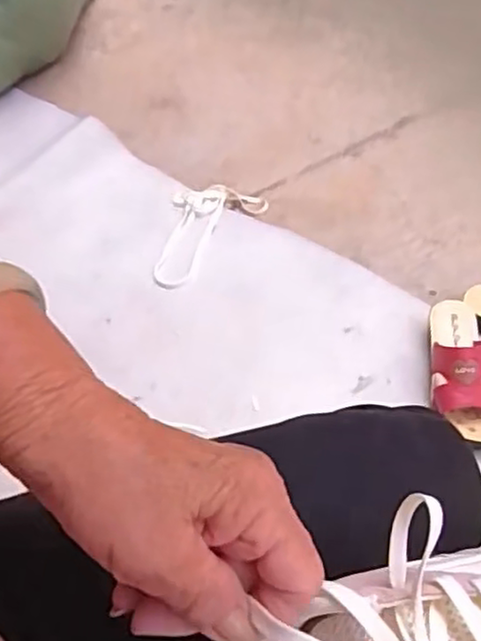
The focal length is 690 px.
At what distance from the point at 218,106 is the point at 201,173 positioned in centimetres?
18.1

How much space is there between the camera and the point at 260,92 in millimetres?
1438

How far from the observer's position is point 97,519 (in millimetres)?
217

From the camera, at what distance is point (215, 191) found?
3.978 ft

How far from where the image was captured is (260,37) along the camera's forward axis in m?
1.566

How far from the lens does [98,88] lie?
1517 millimetres

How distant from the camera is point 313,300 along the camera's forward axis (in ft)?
3.304

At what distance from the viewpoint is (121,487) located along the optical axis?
0.217 metres

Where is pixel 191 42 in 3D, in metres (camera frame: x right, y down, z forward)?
(-0.090, -0.578, 1.659)

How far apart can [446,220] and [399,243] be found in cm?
8.0

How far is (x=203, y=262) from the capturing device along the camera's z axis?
1.108m

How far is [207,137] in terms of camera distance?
136.9 cm

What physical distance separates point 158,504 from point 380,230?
3.156 feet

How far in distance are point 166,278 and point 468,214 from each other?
0.472 meters

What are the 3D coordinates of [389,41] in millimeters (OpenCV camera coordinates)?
(295, -518, 1413)

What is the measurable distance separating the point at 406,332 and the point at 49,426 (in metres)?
0.789

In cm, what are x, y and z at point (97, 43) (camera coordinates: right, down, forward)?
(-27.7, -54.8, 161.3)
